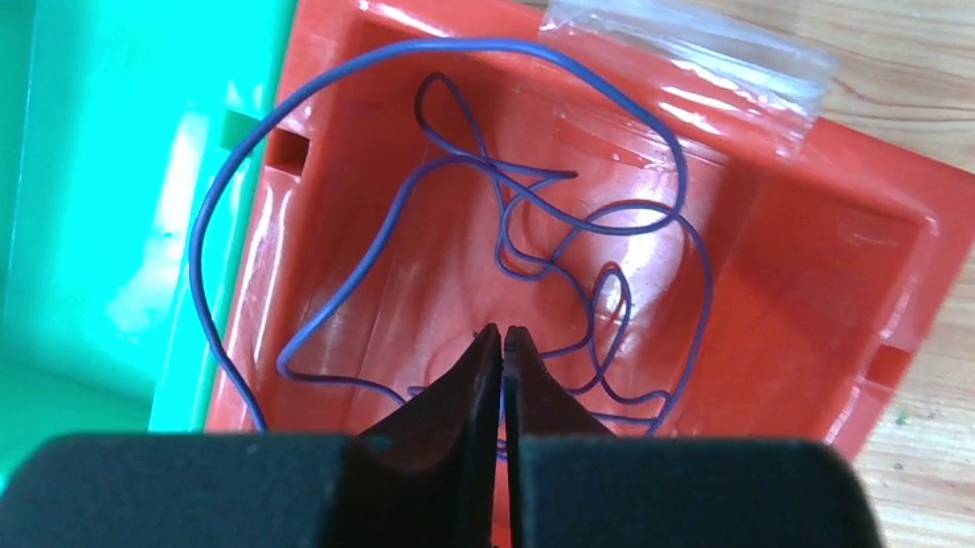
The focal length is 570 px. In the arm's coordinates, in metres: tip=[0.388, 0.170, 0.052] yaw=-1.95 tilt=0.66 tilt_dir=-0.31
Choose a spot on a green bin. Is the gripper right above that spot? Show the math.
Green bin: pixel (131, 40)
Going straight down, the gripper lands at: (516, 306)
Gap right in the image ≈ -0.114 m
Gap up in the image ≈ 0.081 m
Image right, in the arm's axes = (cos(yaw), sin(yaw)) = (cos(-1.95), sin(-1.95)) = (-0.370, -0.929)
Image up, in the arm's axes = (-sin(yaw), cos(yaw)) = (0.929, -0.370)
Move = gap right * image right + gap up * image up = -0.114 * (-0.370, -0.929) + 0.081 * (0.929, -0.370) = (0.117, 0.076) m
Target = tip + move = (0.388, 0.170) + (0.117, 0.076) = (0.505, 0.246) m
Length of the move = sqrt(0.117^2 + 0.076^2) = 0.140 m
Lined up (within 0.02 m)? 0.140 >= 0.02, so no
